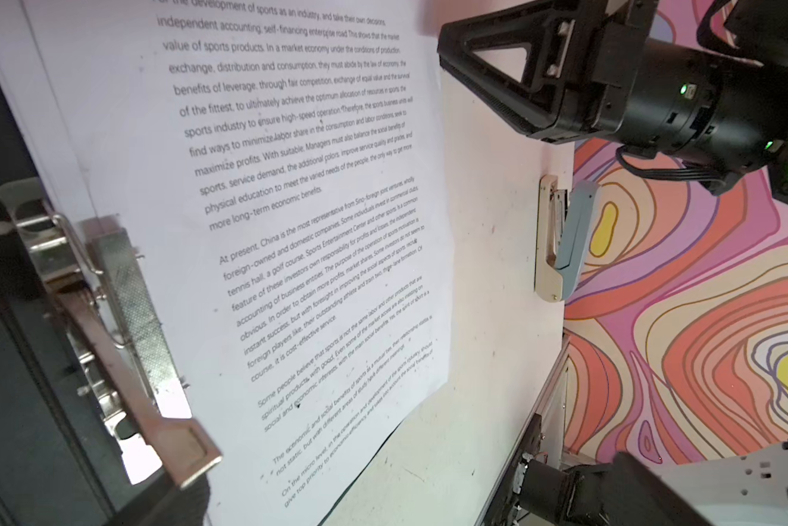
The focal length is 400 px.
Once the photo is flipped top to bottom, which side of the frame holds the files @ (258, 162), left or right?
left
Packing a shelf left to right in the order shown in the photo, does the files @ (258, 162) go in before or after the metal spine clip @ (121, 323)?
after
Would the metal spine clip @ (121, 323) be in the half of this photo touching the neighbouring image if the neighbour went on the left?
yes
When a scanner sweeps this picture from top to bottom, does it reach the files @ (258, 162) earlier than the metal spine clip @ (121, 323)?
yes
